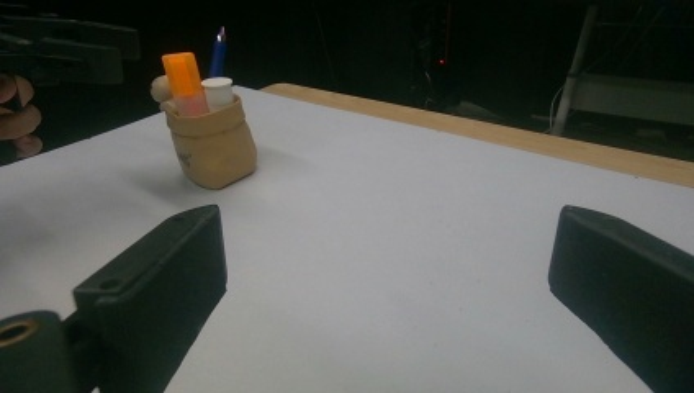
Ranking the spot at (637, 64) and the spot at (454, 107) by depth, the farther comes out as the spot at (454, 107).
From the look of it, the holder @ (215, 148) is 13.1 inches from the camera.
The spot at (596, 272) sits 2.9 inches from the camera.
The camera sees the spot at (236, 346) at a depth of 8.2 inches.
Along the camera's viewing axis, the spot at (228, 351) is 8.1 inches out.
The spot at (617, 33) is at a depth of 57.4 inches.
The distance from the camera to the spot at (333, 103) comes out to 23.2 inches.
